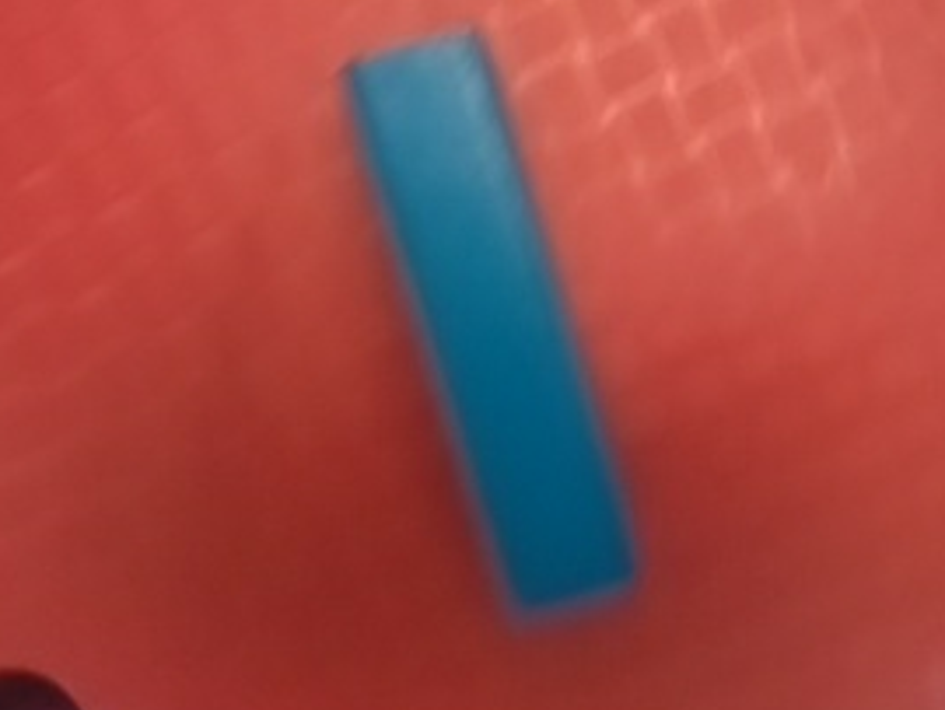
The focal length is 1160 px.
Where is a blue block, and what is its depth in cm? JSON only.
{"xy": [488, 320], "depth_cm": 13.4}
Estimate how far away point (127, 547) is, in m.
0.158
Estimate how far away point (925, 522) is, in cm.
15.9
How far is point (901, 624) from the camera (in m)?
0.160
